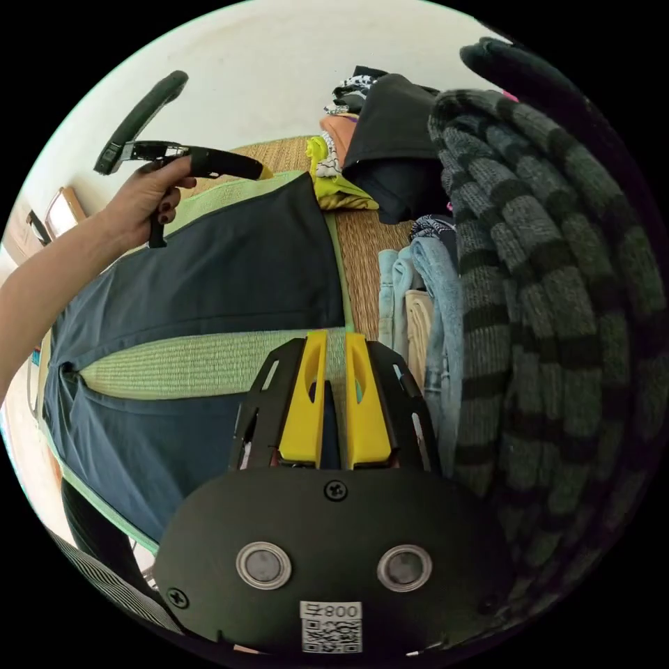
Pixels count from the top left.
So how far is the spot at pixel (x=228, y=206) from the spot at pixel (x=429, y=219)?
(A) 7.5cm
(B) 35.4cm
(C) 3.4cm
(D) 16.2cm
Answer: B
how much behind the spot at pixel (x=429, y=219) is the spot at pixel (x=389, y=203)
(A) 3.3cm
(B) 7.1cm
Answer: A
how far between the spot at pixel (x=387, y=200) and the spot at pixel (x=389, y=203)
Give it in cm.
Answer: 0.4cm
Is the spot at pixel (x=228, y=206) less than 20cm out from the lens?
(A) No
(B) Yes
Answer: A
Checking: how far is the spot at pixel (x=359, y=173) from my camera right now?
(A) 34.0cm
(B) 147.8cm
(C) 70.9cm
(D) 16.3cm
Answer: D
The spot at pixel (x=387, y=200) nearer to the lens than the spot at pixel (x=447, y=226)?
(A) Yes
(B) No
Answer: B
distance from camera to the spot at pixel (x=413, y=209)?
(A) 16.4cm
(B) 35.2cm
Answer: A
